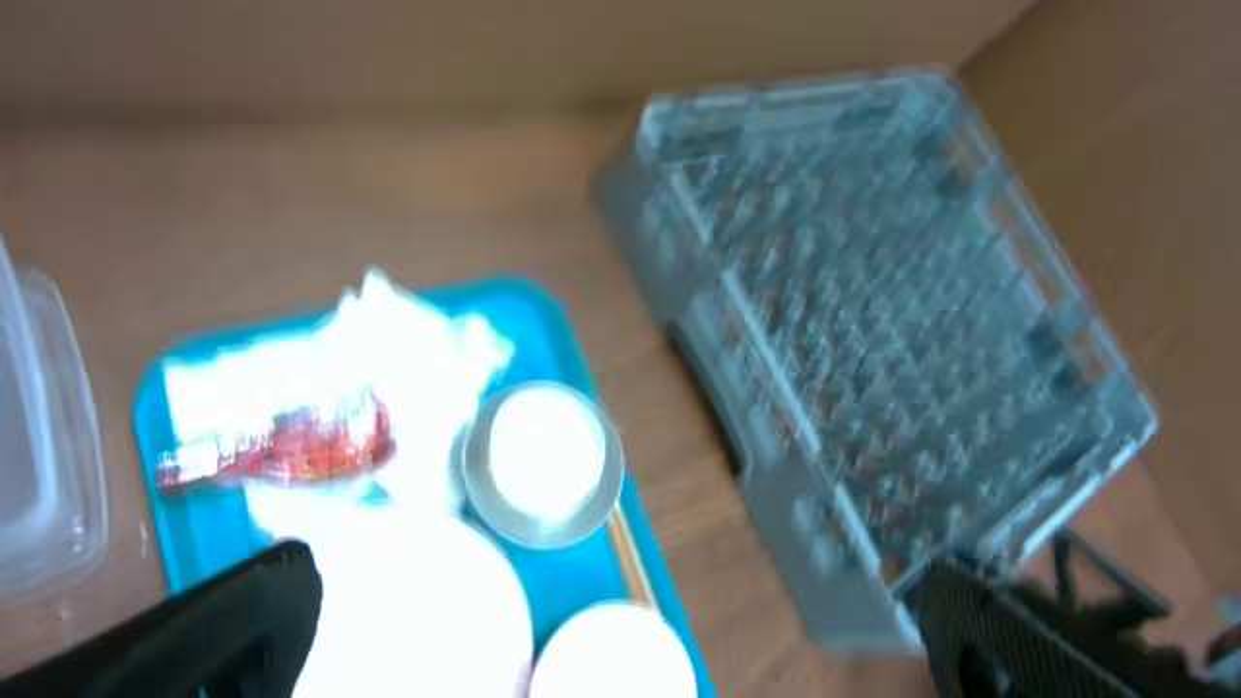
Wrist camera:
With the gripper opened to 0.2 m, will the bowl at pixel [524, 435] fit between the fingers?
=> Yes
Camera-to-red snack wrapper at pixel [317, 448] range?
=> 0.409 m
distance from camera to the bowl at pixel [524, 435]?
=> 0.404 m
